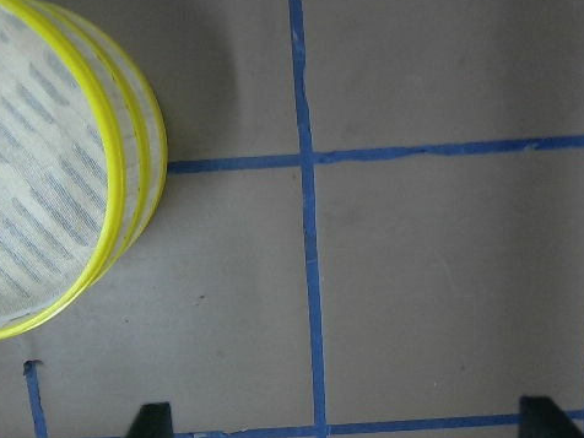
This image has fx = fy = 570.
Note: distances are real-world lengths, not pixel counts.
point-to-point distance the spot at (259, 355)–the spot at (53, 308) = 7.6 in
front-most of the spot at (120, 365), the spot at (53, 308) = The spot at (53, 308)
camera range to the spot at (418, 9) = 16.7 in
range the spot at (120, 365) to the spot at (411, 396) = 9.9 in
